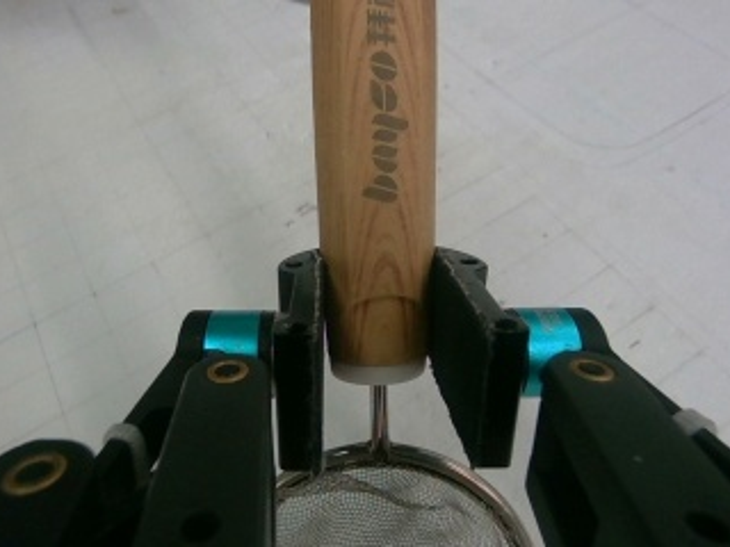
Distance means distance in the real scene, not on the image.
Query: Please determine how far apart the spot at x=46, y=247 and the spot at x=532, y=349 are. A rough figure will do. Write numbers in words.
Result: Nineteen centimetres
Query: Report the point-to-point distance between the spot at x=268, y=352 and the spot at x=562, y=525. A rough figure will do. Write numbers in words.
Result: Five centimetres
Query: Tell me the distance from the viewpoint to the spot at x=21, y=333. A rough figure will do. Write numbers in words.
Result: Seventeen centimetres
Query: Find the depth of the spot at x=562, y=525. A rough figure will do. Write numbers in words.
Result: Seven centimetres
